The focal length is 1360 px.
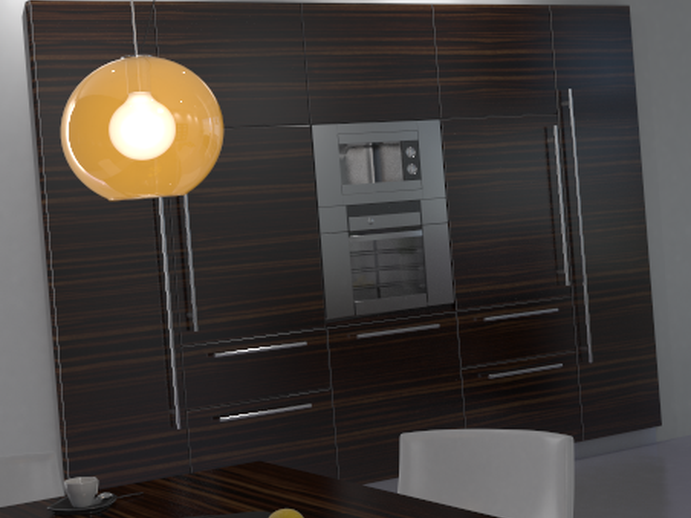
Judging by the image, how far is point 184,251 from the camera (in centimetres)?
625

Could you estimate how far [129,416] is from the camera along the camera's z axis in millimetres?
6084

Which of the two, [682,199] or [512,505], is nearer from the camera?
[512,505]

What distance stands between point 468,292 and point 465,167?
2.15 feet

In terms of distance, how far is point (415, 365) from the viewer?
6962 millimetres

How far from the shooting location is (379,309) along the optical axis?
6.85 metres

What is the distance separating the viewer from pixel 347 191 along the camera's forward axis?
266 inches

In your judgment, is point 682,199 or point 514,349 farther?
point 682,199

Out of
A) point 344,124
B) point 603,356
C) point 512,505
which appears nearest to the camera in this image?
point 512,505

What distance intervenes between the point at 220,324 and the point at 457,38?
2035 millimetres

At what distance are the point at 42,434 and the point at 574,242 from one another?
126 inches

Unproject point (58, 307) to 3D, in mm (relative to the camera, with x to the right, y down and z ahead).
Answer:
(-1263, 216, 5902)

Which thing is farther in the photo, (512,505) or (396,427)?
(396,427)

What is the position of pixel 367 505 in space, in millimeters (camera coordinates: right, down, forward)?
(49, 566, 3148)

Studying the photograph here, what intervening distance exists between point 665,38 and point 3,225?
4.19 meters

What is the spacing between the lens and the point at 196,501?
10.8 feet

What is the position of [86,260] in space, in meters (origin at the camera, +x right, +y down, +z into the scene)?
(-1.16, 0.01, 5.98)

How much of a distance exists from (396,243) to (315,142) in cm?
69

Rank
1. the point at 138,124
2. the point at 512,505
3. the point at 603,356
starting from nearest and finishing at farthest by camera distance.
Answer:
the point at 138,124
the point at 512,505
the point at 603,356

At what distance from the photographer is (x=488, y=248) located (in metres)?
7.23

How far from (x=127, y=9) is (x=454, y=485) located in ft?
10.1

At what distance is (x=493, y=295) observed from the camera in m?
7.25

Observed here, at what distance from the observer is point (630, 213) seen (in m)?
7.80
